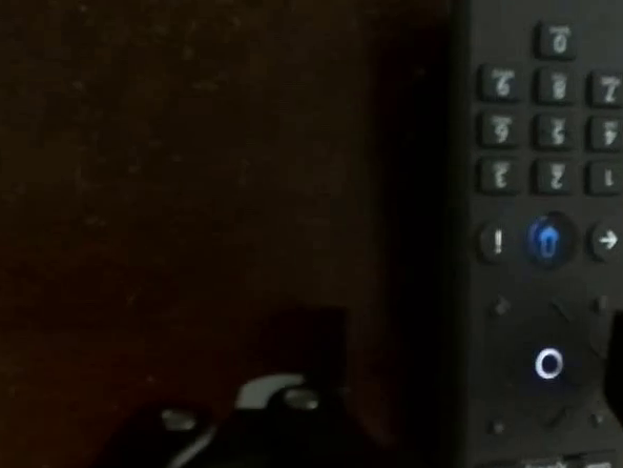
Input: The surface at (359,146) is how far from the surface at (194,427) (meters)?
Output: approx. 0.085 m
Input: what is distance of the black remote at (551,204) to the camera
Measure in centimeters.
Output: approx. 16.4 cm
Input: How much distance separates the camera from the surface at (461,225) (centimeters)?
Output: approx. 15.9 cm
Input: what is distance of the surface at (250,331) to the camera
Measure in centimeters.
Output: approx. 16.9 cm
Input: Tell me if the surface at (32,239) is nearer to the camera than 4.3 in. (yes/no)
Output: no
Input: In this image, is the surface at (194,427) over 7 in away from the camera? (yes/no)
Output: no
